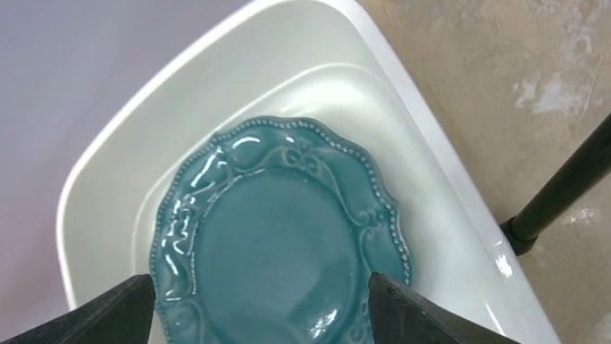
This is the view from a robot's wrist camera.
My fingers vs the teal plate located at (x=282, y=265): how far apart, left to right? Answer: I'd say 15 millimeters to the right.
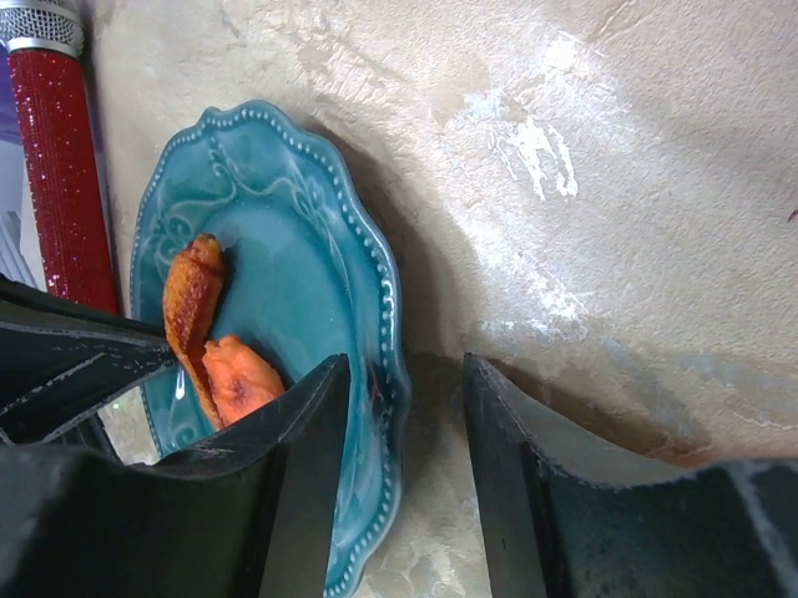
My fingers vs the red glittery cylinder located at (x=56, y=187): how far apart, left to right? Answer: I'd say 227 millimeters to the left.
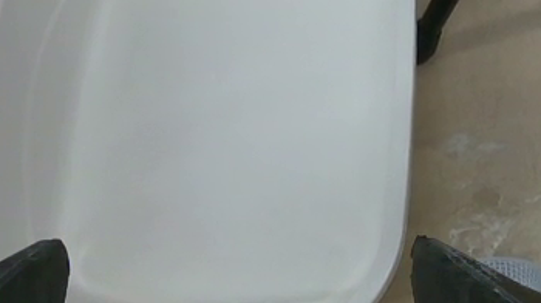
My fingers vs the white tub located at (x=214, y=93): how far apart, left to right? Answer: I'd say 17 millimeters to the left.
